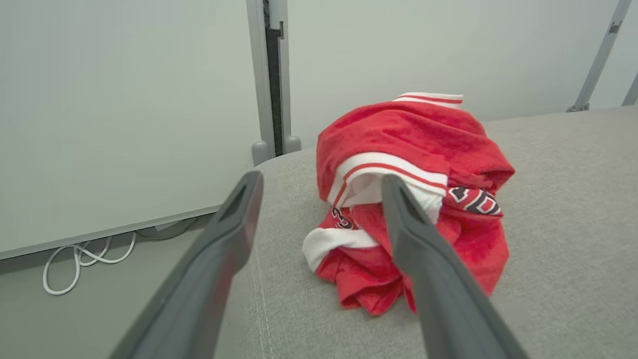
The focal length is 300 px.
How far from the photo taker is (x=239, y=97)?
63.2 centimetres

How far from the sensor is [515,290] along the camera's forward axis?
0.234 m

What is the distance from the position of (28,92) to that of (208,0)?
13.73 inches

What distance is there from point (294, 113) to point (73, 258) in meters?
0.637

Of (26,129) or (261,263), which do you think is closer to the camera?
(261,263)

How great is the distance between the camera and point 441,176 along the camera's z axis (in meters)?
0.209

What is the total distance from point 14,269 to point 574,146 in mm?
1164

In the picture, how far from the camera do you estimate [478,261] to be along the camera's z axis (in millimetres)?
225

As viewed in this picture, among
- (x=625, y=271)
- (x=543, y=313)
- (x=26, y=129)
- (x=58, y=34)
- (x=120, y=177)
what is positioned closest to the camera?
(x=543, y=313)

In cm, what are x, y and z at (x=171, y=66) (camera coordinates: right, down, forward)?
(-27.8, -21.2, 55.6)

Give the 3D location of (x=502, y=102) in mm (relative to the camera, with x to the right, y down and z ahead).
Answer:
(565, -239, 897)

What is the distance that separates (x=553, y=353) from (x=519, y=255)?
0.086 m

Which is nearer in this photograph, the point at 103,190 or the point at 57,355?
the point at 57,355

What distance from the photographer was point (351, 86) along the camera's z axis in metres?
0.703

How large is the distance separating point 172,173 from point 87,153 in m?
0.162

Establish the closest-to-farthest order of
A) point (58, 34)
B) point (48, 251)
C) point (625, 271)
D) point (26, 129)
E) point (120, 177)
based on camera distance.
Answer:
point (625, 271) → point (58, 34) → point (26, 129) → point (120, 177) → point (48, 251)

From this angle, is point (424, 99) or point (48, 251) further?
point (48, 251)

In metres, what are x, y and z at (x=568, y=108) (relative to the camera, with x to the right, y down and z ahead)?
(0.896, -0.255, 1.023)

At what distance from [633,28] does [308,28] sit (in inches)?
38.16

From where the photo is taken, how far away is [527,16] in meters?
0.745

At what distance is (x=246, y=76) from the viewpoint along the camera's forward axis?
2.011ft

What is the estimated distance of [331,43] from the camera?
62.9 cm

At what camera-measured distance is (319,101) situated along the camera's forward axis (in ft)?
2.297
